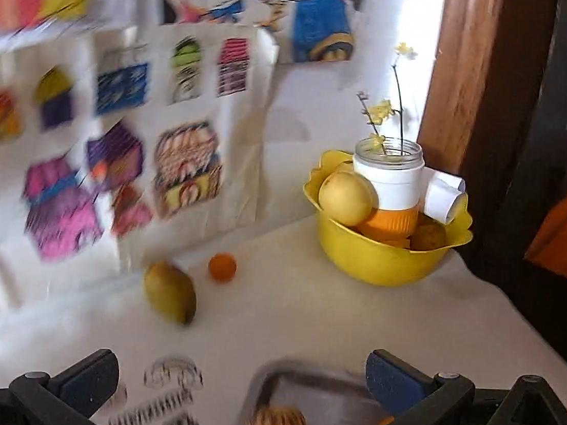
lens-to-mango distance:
39.5 cm
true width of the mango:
7.0 cm
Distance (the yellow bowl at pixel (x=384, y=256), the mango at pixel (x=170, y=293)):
23.0 cm
